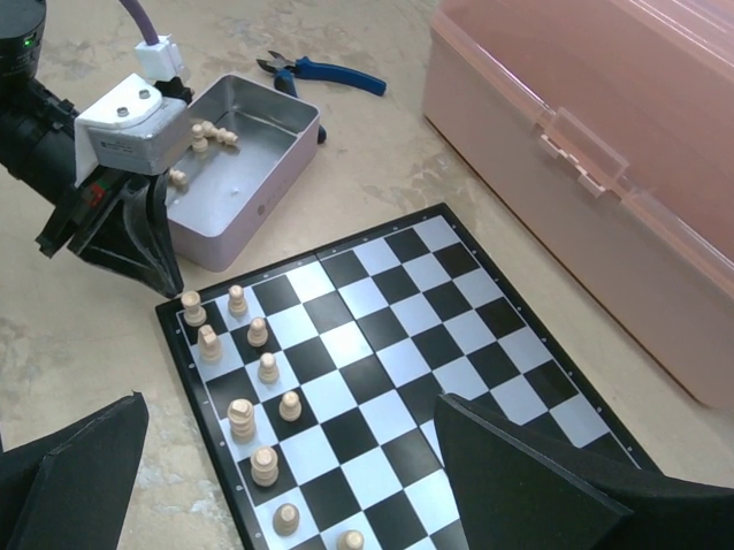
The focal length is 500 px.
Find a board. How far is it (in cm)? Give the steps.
Pixel: (403, 325)
Edges: (214, 463), (550, 336)
Apparent size = √((550 - 214)² + (463 - 336)²) = 359 px
True size ≈ 28.2 cm
Depth = focal length × true size / apparent size = 500 × 28.2 / 359 = 39.3 cm
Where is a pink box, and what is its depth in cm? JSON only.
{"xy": [603, 96], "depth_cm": 36.2}
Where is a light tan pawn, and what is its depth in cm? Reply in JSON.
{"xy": [264, 470], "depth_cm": 30.2}
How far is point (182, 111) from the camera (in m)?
0.265
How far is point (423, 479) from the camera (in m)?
0.340
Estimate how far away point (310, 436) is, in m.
0.352
